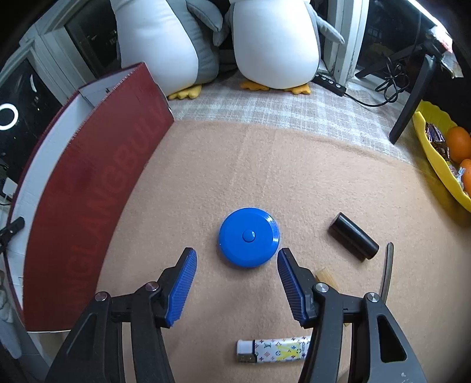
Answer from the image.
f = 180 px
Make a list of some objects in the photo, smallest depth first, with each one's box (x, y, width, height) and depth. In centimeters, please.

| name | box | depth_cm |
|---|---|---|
| patterned lighter | [237, 336, 74, 27] | 10.7 |
| small wooden block | [315, 268, 35, 59] | 12.5 |
| black cylinder | [329, 212, 50, 49] | 13.6 |
| blue round tape measure | [219, 208, 61, 60] | 14.3 |
| black power strip | [311, 74, 35, 23] | 21.8 |

